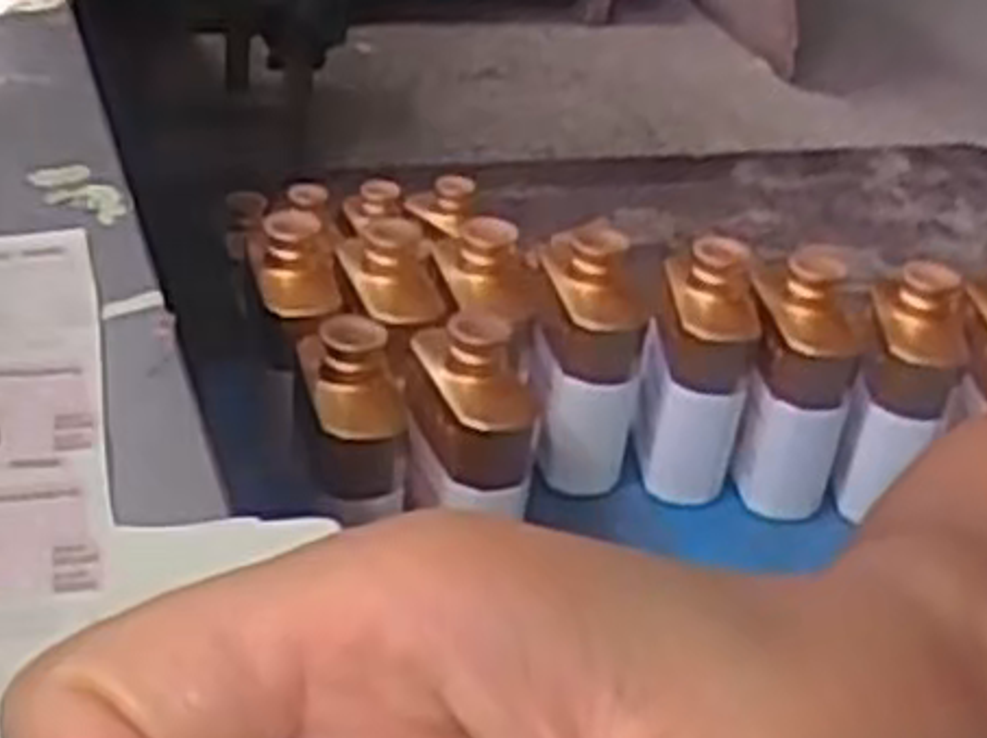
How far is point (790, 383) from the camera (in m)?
1.02
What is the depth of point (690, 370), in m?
1.04
